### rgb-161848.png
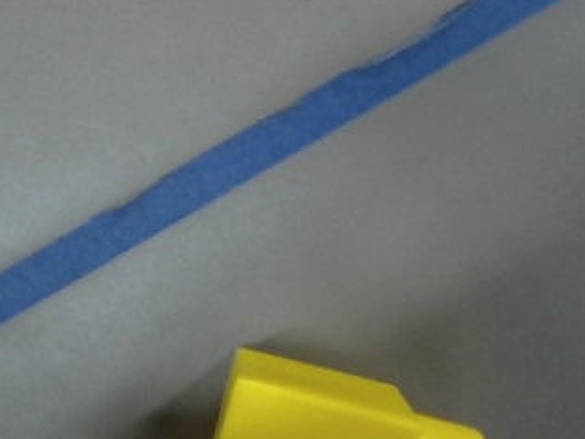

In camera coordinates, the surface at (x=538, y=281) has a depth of 7.7 inches.
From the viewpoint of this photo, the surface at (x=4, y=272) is 7.5 inches away.
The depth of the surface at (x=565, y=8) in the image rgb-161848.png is 7.6 inches.
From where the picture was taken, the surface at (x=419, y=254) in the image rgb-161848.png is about 7.7 inches away.
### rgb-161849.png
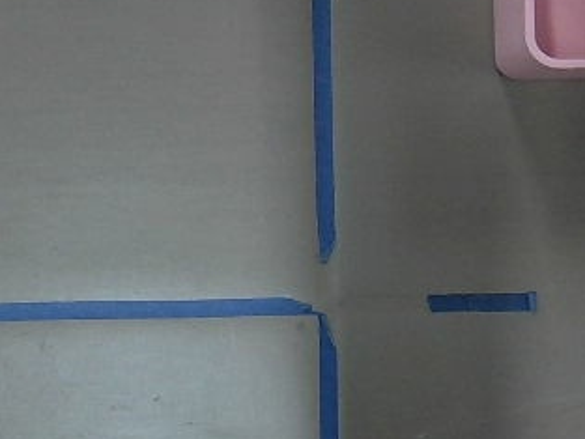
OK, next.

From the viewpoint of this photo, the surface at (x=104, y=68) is 19.1 inches away.
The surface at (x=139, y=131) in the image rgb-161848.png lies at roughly 7.5 inches from the camera.
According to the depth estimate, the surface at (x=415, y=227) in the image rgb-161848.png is 7.6 inches from the camera.
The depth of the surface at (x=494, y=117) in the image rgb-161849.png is 18.9 inches.
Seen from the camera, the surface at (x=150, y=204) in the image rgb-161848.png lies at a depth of 7.5 inches.
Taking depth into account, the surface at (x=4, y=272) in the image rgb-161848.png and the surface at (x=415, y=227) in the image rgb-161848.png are 3.6 inches apart.
